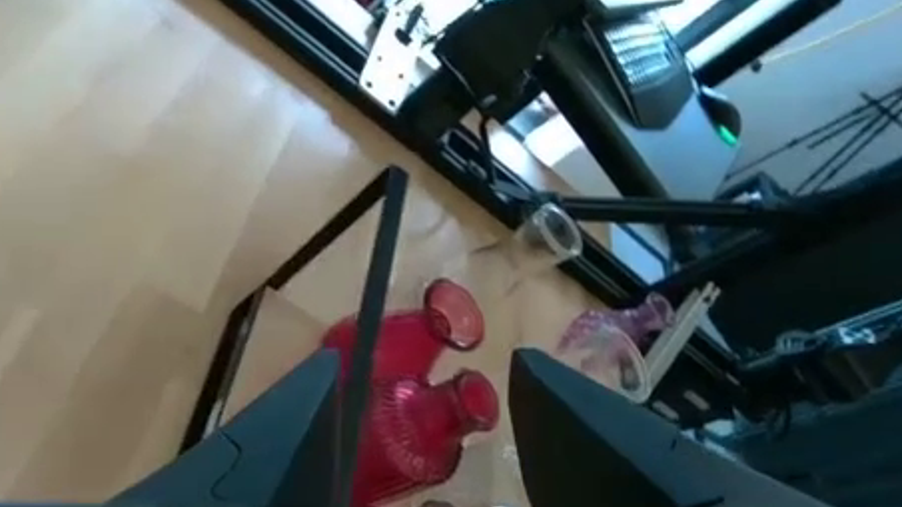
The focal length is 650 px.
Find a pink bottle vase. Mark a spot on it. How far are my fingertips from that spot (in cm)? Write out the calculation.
Where the fingertips would meet: at (422, 375), depth ≈ 11.0 cm
Pink bottle vase: at (422, 416), depth ≈ 29.7 cm
Ahead = object depth − fingertip depth = 29.7 − 11.0 = 18.7 cm
Right of the fingertips ≈ 1.7 cm
Down from the fingertips ≈ 5.2 cm
Total distance = √(ahead² + right² + down²) = √(18.7² + 1.7² + 5.2²) = 19.5 cm
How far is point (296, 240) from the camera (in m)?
0.521
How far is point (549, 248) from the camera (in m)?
0.492
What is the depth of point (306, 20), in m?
0.662
